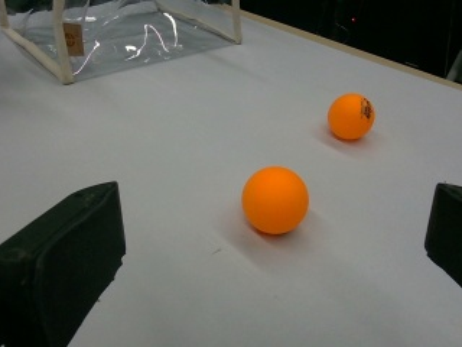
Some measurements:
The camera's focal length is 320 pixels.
1. Which lies at the greater depth: the small tan label located at (72,29) or the small orange ping-pong ball located at (275,193)?
the small tan label
2. Tell me how wide the small orange ping-pong ball located at (275,193) is.
38 millimetres
